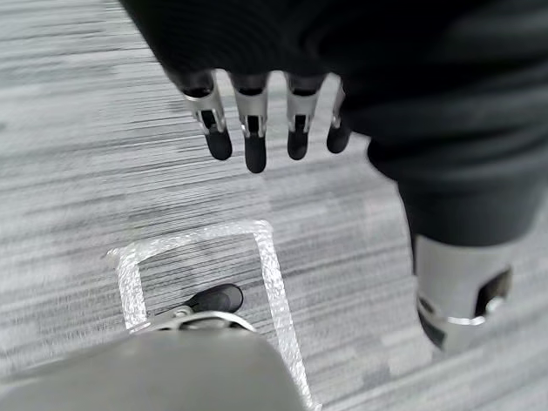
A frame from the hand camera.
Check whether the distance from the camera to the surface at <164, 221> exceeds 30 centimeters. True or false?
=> True
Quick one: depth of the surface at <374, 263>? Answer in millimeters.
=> 615
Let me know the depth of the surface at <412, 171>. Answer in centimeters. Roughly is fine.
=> 5
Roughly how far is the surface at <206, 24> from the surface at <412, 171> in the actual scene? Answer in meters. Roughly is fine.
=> 0.06
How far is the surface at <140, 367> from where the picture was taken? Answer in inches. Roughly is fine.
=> 7
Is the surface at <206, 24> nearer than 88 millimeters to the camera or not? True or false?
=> True
